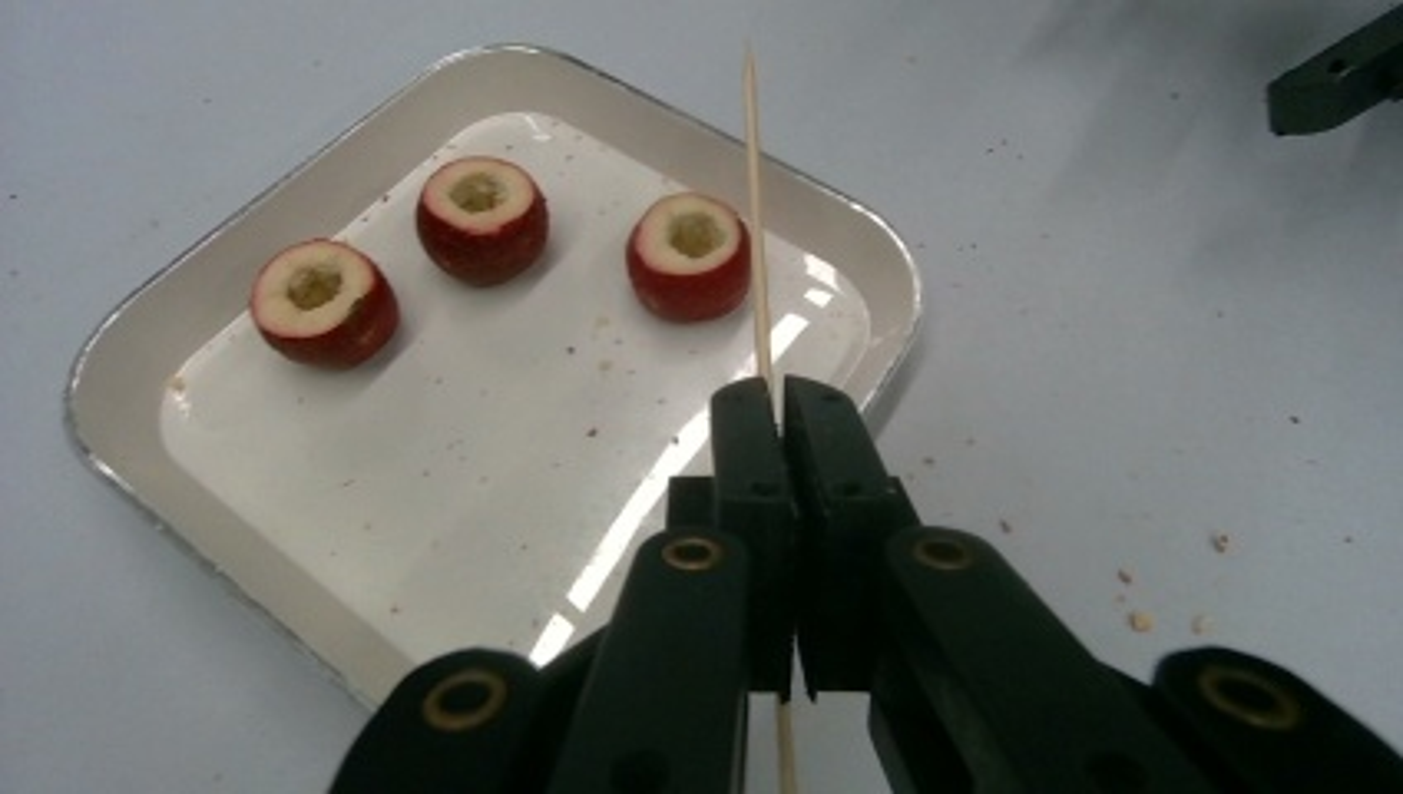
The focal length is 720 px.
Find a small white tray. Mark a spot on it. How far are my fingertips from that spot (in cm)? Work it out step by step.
Where the fingertips would meet: at (763, 444), depth: about 11.4 cm
Small white tray: at (415, 497), depth: about 15.8 cm
Ahead = object depth - fingertip depth = 15.8 - 11.4 = 4.4 cm
Right of the fingertips: about -7.3 cm
Down from the fingertips: about 1.5 cm
Straight-line distance = sqrt(ahead^2 + right^2 + down^2) = sqrt(4.4^2 + (-7.3)^2 + 1.5^2) = 8.7 cm
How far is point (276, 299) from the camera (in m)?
0.159
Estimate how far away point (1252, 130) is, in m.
0.222
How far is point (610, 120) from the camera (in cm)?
20.4
